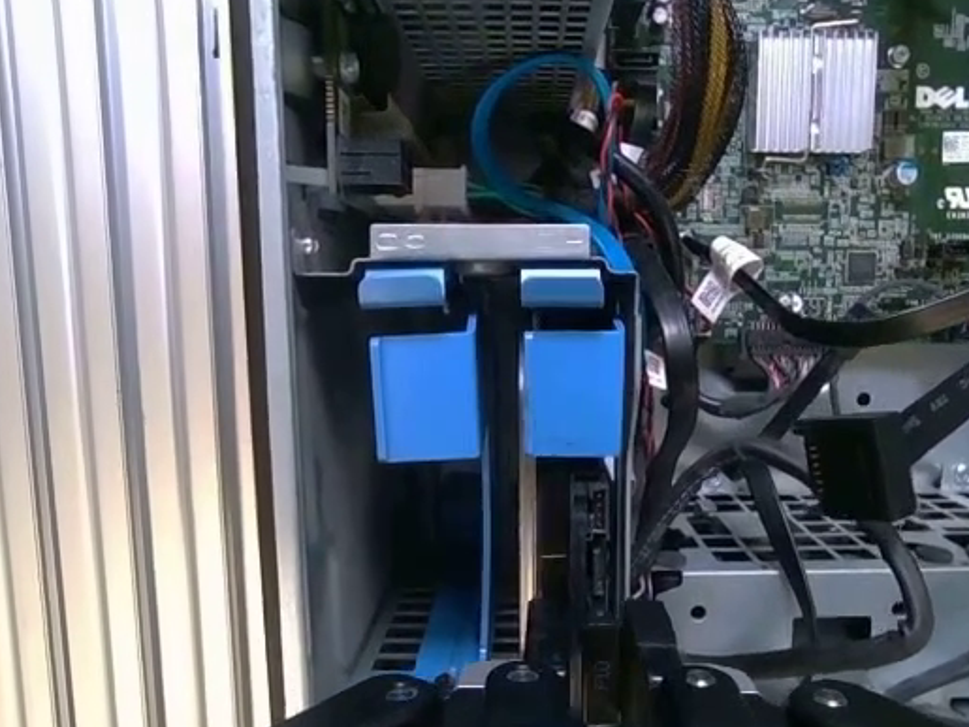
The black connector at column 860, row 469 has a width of 13 millimeters.
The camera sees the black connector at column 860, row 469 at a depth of 99 millimeters.
